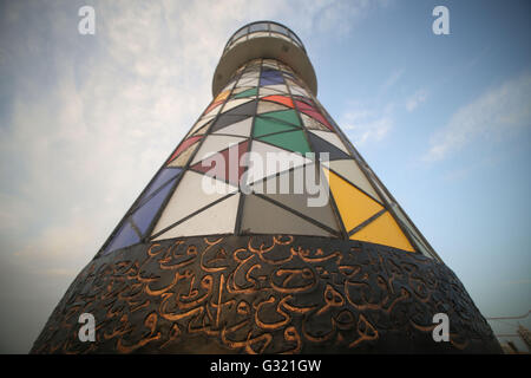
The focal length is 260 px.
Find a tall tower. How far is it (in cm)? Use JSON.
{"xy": [266, 238], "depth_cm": 196.5}
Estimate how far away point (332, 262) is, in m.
1.850
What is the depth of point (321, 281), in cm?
175.6
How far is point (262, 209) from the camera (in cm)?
220.8
